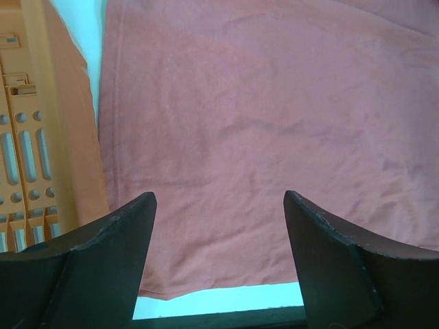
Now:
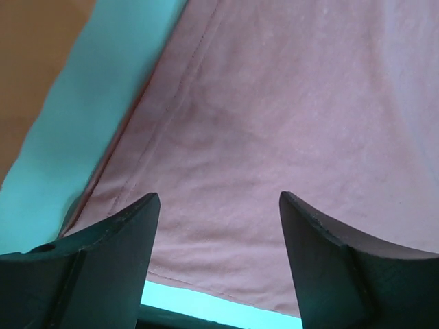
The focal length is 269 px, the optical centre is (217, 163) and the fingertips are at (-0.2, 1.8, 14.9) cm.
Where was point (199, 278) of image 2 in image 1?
[193, 282]
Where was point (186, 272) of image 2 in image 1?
[183, 282]
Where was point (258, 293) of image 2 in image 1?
[240, 275]
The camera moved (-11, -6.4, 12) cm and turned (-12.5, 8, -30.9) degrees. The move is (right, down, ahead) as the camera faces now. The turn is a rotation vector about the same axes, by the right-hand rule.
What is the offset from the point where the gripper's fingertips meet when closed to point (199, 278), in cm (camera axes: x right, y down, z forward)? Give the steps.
Match in image 1: (193, 282)
Lens distortion: small
Without the rotation = (193, 282) rotated by (12.5, -8, 30.9) degrees = (117, 185)
Shift in y = 185 − 278 = -93 px
Pixels from centre = 185 − 163 = 22 px
Depth = (focal length × move down − pixels from centre × move ahead) / shift = (269 × (-6.4) − 22 × 12) / (-93) = (-1721.6 − 264) / (-93) = -1985.6 / (-93) = 21.4 cm
Right of the camera = (x − centre x) × depth / focal length = (199 − 217) × 21.4 / 269 = -1.4 cm
Down from the camera = (y − centre y) × depth / focal length = (278 − 163) × 21.4 / 269 = 9.1 cm
Offset = (right, down, depth) − fingertips = (-1.4, 9.1, 21.4) − (-0.2, 1.8, 14.9) = (-1.2, 7.3, 6.5) cm
Between the fingers? no
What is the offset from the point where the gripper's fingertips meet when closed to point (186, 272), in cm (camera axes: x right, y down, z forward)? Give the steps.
Match in image 1: (183, 282)
Lens distortion: small
Without the rotation = (183, 282) rotated by (12.5, -8, 30.9) degrees = (108, 180)
Shift in y = 180 − 272 = -92 px
Pixels from centre = 180 − 163 = 17 px
Depth = (focal length × move down − pixels from centre × move ahead) / shift = (269 × (-6.4) − 17 × 12) / (-92) = (-1721.6 − 204) / (-92) = -1925.6 / (-92) = 20.9 cm
Right of the camera = (x − centre x) × depth / focal length = (186 − 217) × 20.9 / 269 = -2.4 cm
Down from the camera = (y − centre y) × depth / focal length = (272 − 163) × 20.9 / 269 = 8.5 cm
Offset = (right, down, depth) − fingertips = (-2.4, 8.5, 20.9) − (-0.2, 1.8, 14.9) = (-2.2, 6.7, 6.0) cm
Between the fingers? no
